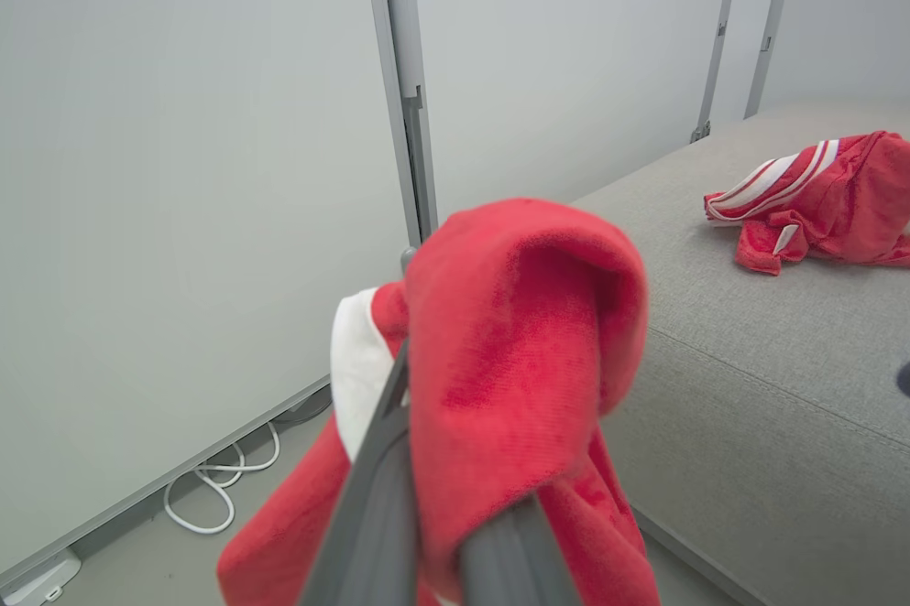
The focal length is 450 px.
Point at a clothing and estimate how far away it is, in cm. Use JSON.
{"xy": [836, 202], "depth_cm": 38.6}
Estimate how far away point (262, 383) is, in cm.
71.8
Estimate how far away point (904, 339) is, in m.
0.34
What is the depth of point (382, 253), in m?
0.78
